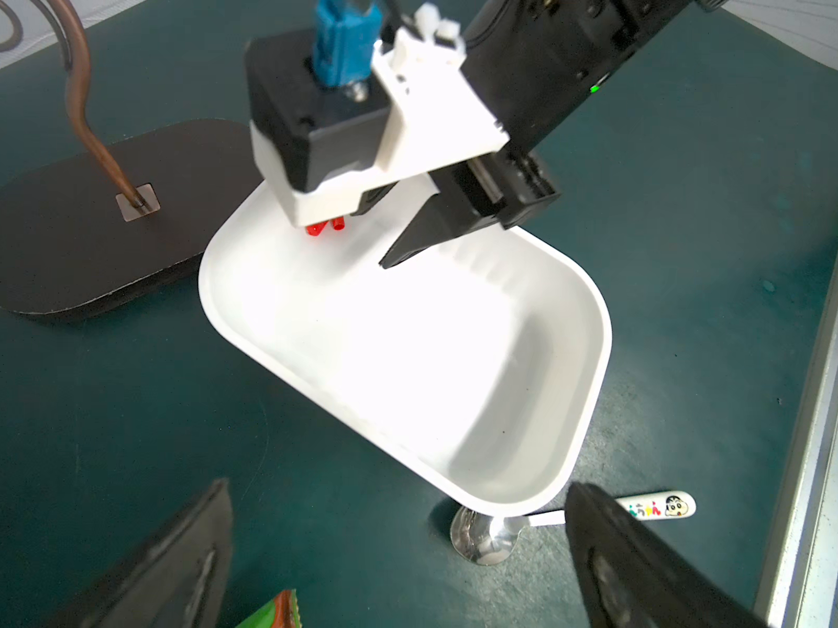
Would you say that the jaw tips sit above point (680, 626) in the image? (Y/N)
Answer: Y.
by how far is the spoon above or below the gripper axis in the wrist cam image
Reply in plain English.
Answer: Estimate: 12.4 centimetres down.
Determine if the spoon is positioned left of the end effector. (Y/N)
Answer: N
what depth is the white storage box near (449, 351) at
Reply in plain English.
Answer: That's 27.1 centimetres.
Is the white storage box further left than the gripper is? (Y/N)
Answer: N
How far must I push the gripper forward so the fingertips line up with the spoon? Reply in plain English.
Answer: About 6.7 centimetres along the axis.
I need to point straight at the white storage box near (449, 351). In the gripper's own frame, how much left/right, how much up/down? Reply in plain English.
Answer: It's 3.4 centimetres right and 6.4 centimetres down.
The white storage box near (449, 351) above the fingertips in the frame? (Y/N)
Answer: Y.
